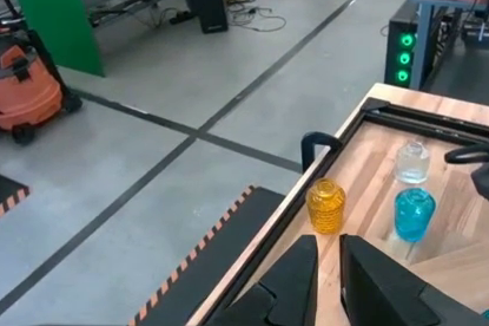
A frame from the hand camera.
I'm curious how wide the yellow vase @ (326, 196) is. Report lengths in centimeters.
Around 6.4cm across.

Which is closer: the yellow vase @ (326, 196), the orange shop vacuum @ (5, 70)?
Closer: the yellow vase

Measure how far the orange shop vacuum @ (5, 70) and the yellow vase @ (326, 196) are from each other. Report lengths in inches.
Straight line: 104.0in.

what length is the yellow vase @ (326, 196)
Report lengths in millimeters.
close to 106mm

